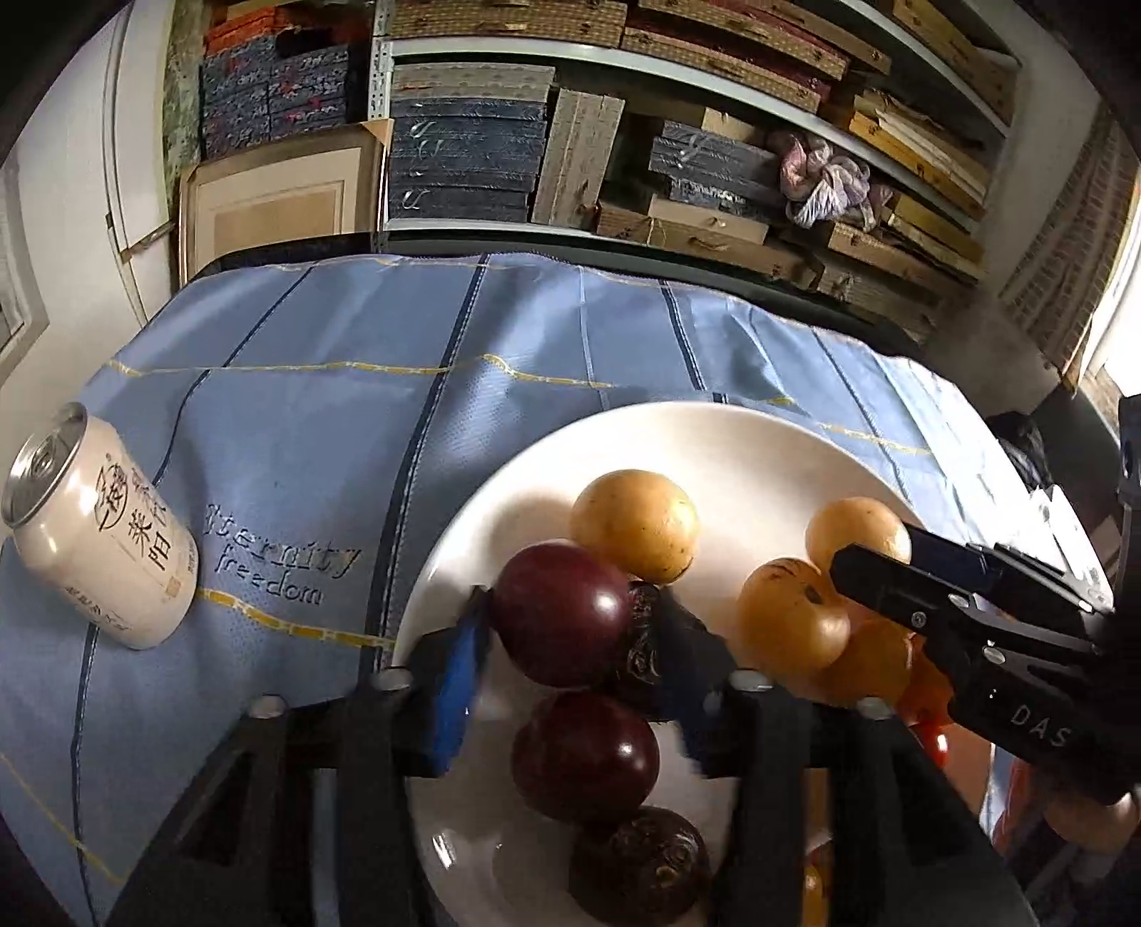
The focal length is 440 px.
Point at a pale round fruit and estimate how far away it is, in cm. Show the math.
Location: (635, 519)
Edges: (581, 493), (694, 548)
Apparent size = sqrt((694 - 581)^2 + (548 - 493)^2) = 126 px
Physical size ≈ 4.3 cm
Depth = focal length * physical size / apparent size = 440 * 4.3 / 126 = 15.0 cm
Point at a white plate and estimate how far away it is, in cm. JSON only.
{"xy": [754, 474], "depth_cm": 20.0}
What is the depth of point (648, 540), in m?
0.138
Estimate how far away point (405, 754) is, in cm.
6.1
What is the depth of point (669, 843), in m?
0.089
